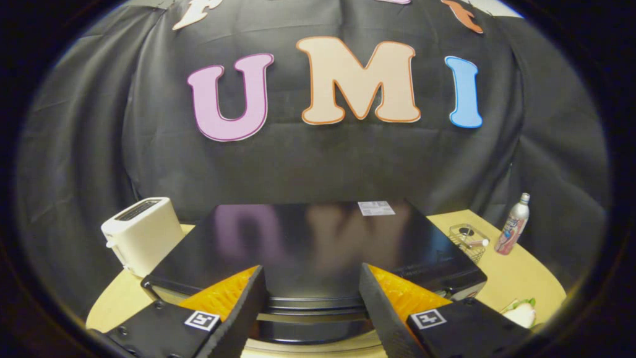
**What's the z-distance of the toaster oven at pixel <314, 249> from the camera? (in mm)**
196 millimeters.

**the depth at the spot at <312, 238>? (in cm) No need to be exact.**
22 centimeters.

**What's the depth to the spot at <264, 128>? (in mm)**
535 millimeters.

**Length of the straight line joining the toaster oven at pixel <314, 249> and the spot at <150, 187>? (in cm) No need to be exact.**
75 centimeters.

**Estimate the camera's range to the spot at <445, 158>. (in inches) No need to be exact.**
23 inches.

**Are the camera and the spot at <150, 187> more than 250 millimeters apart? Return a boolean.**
True

